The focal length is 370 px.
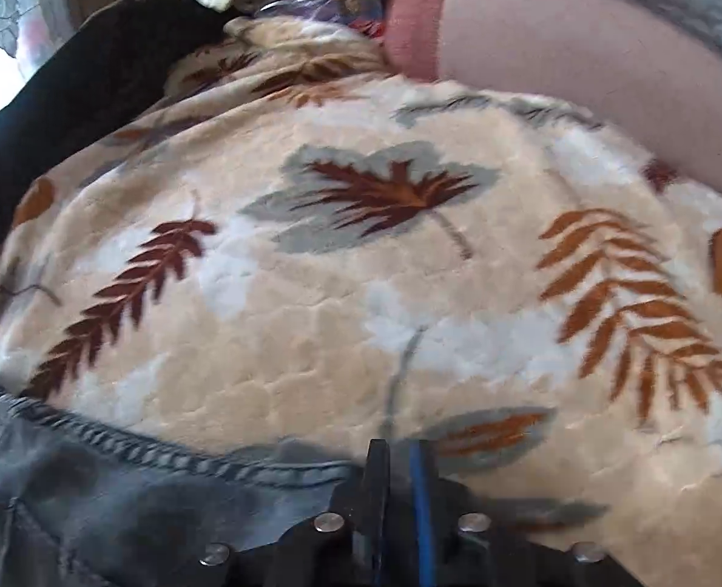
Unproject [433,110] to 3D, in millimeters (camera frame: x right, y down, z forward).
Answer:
(62, -172, 312)

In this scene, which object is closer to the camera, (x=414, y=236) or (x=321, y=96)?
(x=414, y=236)

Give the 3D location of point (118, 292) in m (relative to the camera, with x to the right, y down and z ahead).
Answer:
(-0.155, -0.007, 0.202)

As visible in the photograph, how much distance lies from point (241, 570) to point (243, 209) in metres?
0.21

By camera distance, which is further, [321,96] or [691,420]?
[321,96]

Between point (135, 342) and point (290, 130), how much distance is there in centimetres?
21.5

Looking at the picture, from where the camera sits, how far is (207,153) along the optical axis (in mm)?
285

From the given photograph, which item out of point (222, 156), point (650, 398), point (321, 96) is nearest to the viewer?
point (650, 398)

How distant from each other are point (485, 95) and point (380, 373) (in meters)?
0.33

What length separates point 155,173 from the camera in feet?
0.86

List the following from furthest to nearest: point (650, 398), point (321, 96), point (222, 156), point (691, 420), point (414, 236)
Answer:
point (321, 96) → point (222, 156) → point (414, 236) → point (650, 398) → point (691, 420)

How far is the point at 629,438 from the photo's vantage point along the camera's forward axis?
12.5 centimetres

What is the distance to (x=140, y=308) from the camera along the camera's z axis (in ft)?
0.63

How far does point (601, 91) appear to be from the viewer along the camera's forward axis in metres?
0.30

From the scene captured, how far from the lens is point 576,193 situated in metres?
0.22

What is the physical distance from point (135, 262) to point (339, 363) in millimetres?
160

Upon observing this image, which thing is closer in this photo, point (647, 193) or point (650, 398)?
point (650, 398)

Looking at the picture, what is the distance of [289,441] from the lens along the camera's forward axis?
0.467ft

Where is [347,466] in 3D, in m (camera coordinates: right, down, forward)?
(-0.006, 0.062, 0.124)

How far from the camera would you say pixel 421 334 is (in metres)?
0.17

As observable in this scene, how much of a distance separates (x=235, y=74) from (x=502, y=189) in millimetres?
343

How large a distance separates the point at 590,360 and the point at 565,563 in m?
0.12

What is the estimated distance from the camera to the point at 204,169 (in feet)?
0.90
